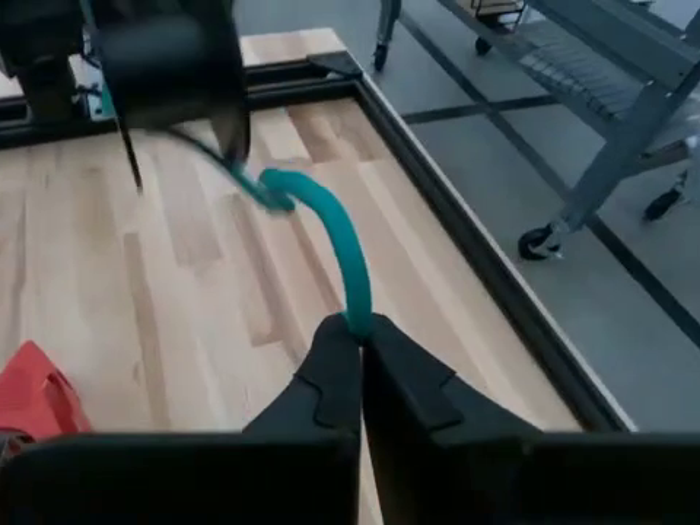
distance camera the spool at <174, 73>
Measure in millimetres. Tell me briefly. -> Somewhere near 132 millimetres.
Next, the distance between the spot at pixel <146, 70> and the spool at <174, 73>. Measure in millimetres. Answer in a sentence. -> It's about 8 millimetres.
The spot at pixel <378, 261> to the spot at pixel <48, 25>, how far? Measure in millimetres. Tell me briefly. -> Close to 393 millimetres.
